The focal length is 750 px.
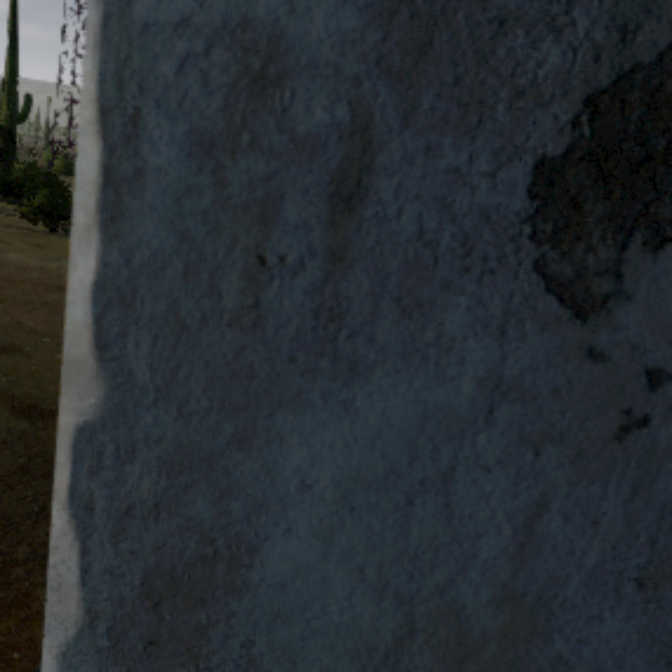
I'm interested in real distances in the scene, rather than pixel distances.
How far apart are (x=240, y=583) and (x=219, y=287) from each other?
312 millimetres

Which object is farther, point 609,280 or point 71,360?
point 71,360

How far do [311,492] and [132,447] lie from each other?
0.62 ft

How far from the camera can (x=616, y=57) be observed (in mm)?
650

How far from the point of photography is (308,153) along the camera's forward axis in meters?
0.68

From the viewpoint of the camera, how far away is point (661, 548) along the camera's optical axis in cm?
72

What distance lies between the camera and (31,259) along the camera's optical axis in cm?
1926

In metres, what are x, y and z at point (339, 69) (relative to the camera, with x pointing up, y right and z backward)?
(0.22, 0.00, -0.67)

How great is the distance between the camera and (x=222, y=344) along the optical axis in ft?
2.36

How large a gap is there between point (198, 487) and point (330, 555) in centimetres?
15

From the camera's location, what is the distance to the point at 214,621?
78cm

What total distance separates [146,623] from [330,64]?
23.5 inches

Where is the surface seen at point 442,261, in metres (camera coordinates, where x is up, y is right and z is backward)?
(0.06, 0.09, -0.69)

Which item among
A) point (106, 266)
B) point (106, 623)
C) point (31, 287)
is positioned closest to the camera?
point (106, 266)

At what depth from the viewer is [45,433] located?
810 cm

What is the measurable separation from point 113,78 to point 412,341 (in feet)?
1.19

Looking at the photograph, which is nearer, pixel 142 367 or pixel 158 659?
pixel 142 367

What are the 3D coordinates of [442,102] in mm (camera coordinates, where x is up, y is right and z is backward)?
(190, 82, -665)

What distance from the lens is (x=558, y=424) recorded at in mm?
708

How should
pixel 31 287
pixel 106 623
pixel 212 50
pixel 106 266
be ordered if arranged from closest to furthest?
pixel 212 50 < pixel 106 266 < pixel 106 623 < pixel 31 287

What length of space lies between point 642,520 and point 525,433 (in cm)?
13

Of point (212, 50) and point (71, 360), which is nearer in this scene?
point (212, 50)

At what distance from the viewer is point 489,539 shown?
0.74 metres
